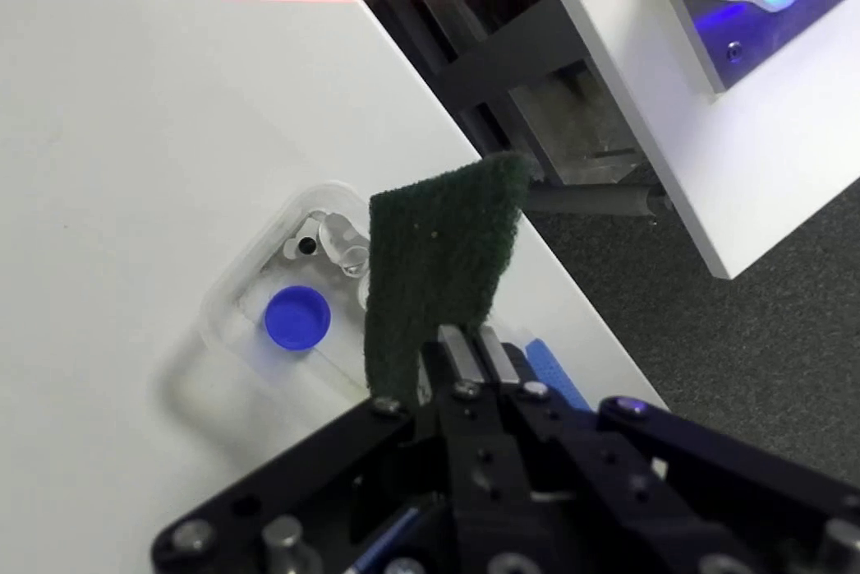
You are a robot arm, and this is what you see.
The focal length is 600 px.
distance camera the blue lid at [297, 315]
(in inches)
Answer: 14.1 in
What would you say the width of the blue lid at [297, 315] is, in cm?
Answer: 3.8 cm
